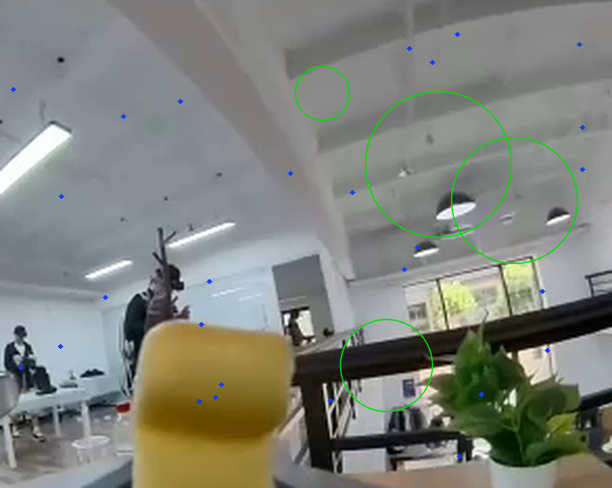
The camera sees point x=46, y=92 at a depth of 7.8ft.
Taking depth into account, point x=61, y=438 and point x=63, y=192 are 12.5ft apart.
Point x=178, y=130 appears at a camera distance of 12.4ft.
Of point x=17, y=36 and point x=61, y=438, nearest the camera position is point x=17, y=36.
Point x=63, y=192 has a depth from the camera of 12.8ft.
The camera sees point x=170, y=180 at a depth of 15.6ft.
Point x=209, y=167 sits 15.8ft from the camera.
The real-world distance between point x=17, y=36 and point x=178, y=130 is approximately 7.1ft.
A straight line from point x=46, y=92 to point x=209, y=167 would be 8.7ft long.
